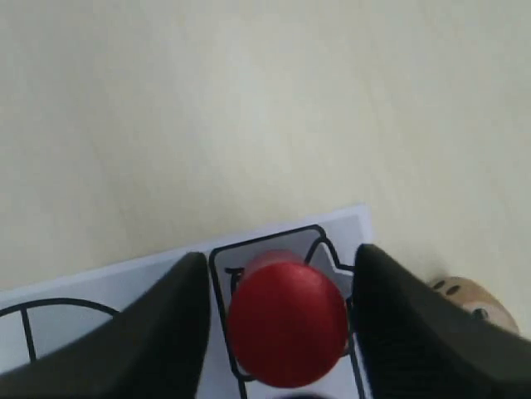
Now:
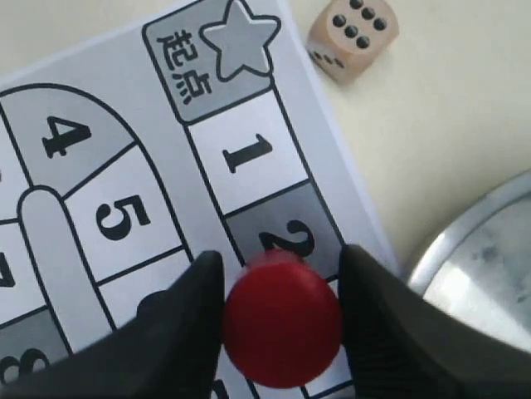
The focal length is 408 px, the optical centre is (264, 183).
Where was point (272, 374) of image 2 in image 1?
moved
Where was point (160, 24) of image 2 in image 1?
[230, 252]
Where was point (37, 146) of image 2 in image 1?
hidden
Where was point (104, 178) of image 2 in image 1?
out of view
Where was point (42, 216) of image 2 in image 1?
out of view
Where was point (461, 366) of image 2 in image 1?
on the gripper
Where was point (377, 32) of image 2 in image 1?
hidden
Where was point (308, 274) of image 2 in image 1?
moved
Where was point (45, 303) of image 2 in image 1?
out of view
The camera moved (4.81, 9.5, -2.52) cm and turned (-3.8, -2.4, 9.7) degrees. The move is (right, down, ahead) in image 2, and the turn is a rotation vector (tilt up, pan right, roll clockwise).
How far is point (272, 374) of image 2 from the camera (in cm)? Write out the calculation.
In image 1: it moved, so can't triangulate
Depth by eye ≈ 11.3 cm
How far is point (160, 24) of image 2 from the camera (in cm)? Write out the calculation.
In image 1: (230, 252)
Lens distortion: small
With the camera's turn undone = (230, 252) rotated by (3.8, 2.4, -9.7) degrees = (257, 228)
Disparity in y = 228 − 24 = 204 px
Pixels from centre = 228 − 183 = 45 px
Depth = (focal length × move down − pixels from centre × move ahead) ÷ disparity = (408 × 9.5 − 45 × (-2.52)) ÷ 204 = (3876 − (-113.4)) ÷ 204 = 3989.4 ÷ 204 = 19.6 cm
